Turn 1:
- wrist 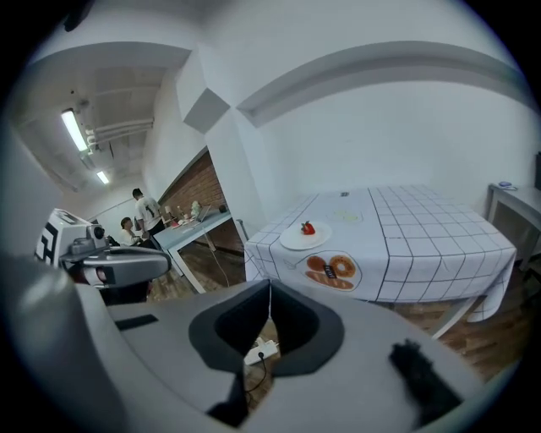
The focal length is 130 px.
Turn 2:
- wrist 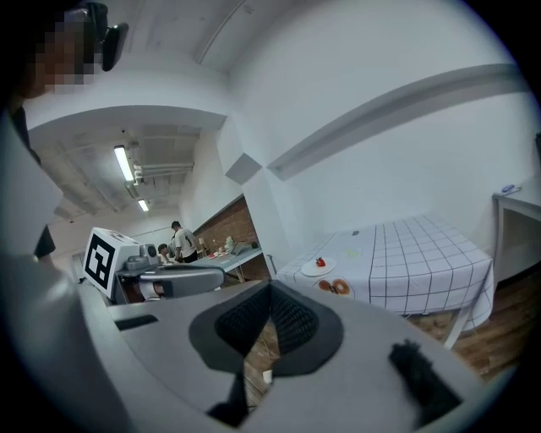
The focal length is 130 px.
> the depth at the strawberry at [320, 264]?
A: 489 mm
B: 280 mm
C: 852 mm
A
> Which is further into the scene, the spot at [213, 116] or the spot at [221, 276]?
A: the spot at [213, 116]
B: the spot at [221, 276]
A
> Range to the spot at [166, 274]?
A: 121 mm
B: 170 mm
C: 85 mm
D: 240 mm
A
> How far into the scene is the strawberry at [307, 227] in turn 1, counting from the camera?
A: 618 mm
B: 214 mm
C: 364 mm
C
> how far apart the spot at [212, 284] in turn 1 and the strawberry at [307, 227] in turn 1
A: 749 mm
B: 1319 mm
B
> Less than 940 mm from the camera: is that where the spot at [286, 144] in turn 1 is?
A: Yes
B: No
A
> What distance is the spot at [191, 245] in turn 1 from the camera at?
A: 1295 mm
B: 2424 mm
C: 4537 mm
B
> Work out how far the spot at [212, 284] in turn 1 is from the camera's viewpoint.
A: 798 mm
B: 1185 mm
B
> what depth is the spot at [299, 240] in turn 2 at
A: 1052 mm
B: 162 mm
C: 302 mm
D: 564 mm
A
